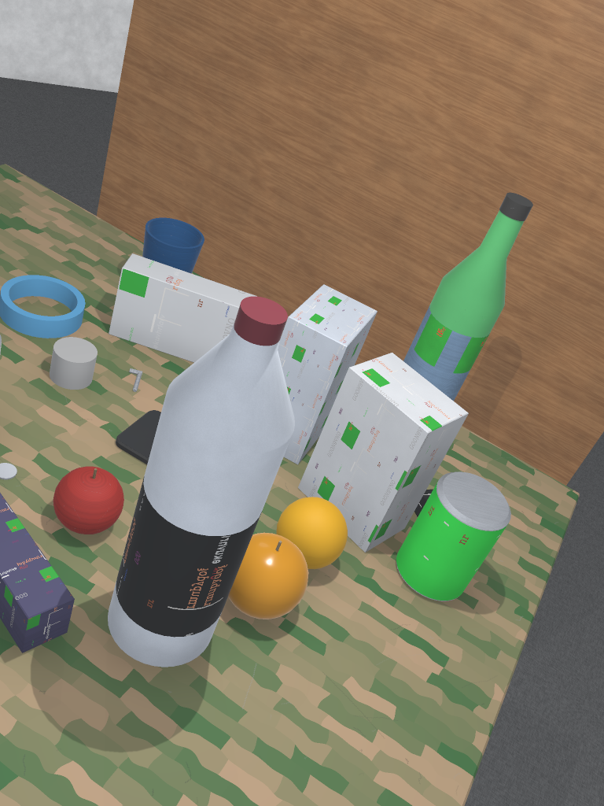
From this vantage point, how far off is the box at (381,447)?
76 cm
For the log: distance between point (504,203) and the box at (381,447)?
30 cm
Is the bottle at (467,305) at a shallower depth than point (34,588)? Write 1 for yes and 0 for no.
0
Is point (342,777) more remote from the camera than point (423,537)? Write 1 for yes and 0 for no.
0
From this vantage point, how far off is point (328,316)?
82 cm
